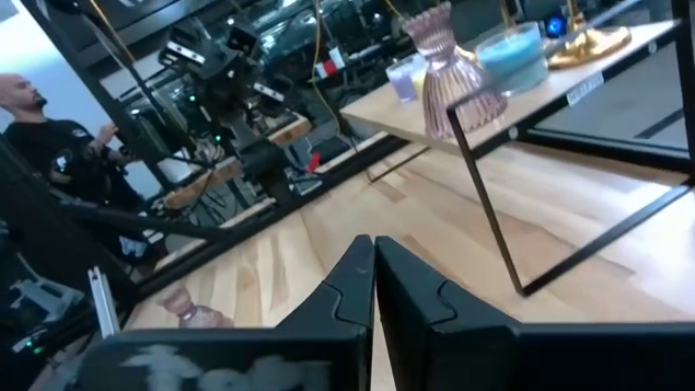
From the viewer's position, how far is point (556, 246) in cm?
33.5

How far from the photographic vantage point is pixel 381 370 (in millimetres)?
309

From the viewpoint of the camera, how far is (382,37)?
319.7cm

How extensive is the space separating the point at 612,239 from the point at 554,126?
0.797 ft

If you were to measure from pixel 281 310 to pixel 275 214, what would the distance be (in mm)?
303

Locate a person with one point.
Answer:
[30, 129]

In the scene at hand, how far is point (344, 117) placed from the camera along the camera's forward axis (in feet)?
1.974

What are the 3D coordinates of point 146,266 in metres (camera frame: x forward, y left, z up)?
(0.774, 0.440, -0.156)

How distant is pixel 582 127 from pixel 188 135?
1818mm

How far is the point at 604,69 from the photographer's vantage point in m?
0.263

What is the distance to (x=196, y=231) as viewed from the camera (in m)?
0.689

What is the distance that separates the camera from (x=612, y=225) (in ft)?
1.068

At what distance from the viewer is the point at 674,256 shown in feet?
0.892

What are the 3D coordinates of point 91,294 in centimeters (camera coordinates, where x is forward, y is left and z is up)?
(68.5, 49.8, -19.2)

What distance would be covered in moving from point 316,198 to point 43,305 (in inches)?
22.33

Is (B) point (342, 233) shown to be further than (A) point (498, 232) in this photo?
Yes

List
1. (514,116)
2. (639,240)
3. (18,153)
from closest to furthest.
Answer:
(514,116) < (639,240) < (18,153)

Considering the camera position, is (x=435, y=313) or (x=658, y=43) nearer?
(x=435, y=313)
